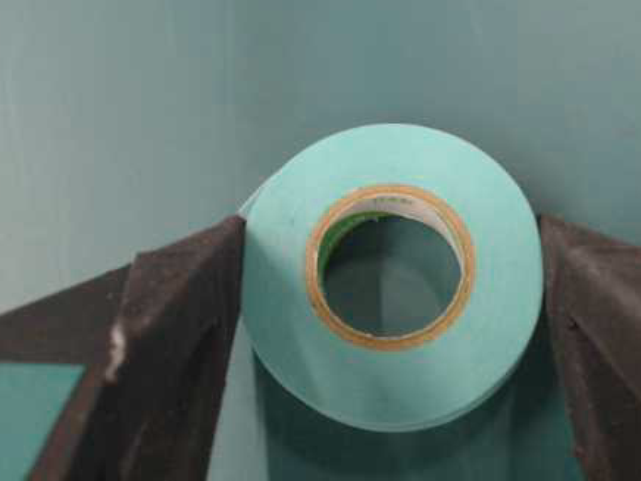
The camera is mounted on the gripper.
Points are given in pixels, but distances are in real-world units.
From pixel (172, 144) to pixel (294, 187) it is 3.4 centimetres.
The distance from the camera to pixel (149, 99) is 19.3 centimetres.
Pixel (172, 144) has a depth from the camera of 18.9 centimetres.
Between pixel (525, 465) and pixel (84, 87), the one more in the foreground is pixel (525, 465).
